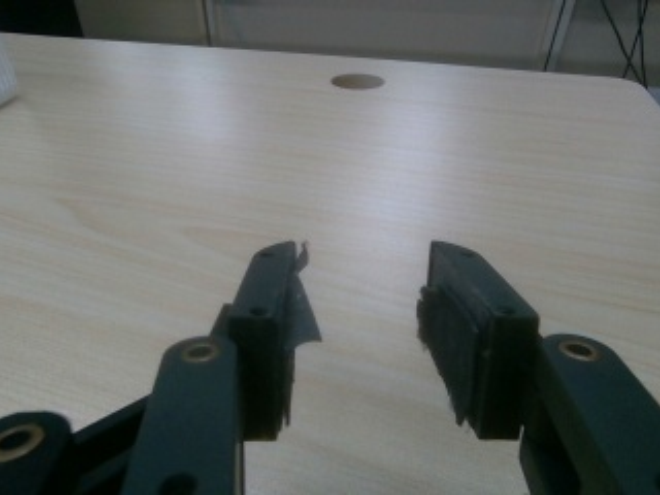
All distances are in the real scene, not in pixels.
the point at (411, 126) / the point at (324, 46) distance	895 millimetres
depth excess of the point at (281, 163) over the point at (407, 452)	144 millimetres
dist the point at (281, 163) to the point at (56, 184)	132 millimetres
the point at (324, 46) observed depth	1126 millimetres
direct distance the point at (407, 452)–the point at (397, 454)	3 millimetres
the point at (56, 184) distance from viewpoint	256 millimetres
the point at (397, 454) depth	137 millimetres
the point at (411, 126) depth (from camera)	338 millimetres
